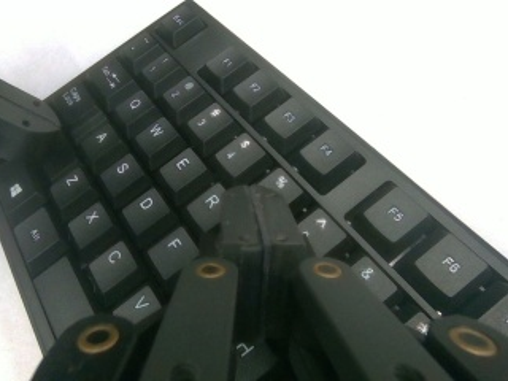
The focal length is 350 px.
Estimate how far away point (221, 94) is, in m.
0.14
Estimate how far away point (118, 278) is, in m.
0.11
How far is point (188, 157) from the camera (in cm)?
12.5
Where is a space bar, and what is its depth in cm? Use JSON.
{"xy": [61, 294], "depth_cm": 11.5}
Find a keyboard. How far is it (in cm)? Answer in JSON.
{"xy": [189, 123], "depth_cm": 13.0}
